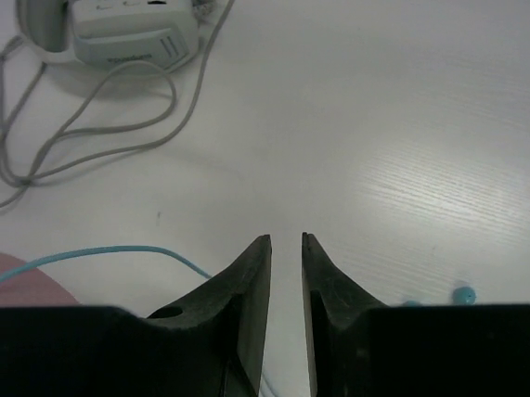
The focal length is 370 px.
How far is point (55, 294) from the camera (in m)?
0.34
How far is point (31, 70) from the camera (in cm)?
39.9
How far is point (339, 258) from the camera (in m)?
0.31
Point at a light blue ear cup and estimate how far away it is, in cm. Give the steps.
Location: (465, 295)
Edge pixels: (452, 295), (475, 295)
Size in pixels = 475 - 452 = 23 px
True size ≈ 1.8 cm
Depth = focal length * true size / size in pixels = 370 * 1.8 / 23 = 29.0 cm
